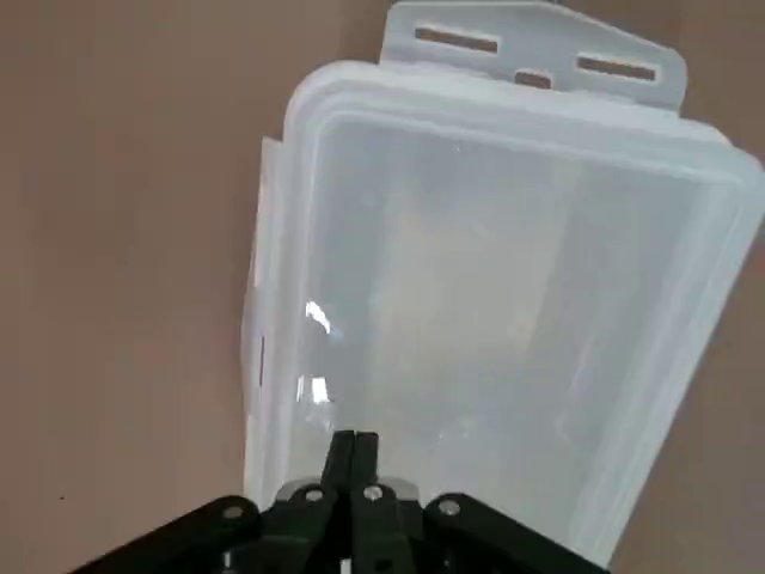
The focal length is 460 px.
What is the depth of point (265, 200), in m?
0.17
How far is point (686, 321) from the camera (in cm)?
17.6
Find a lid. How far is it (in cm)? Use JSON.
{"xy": [497, 263], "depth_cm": 25.1}
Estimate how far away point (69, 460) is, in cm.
33.7
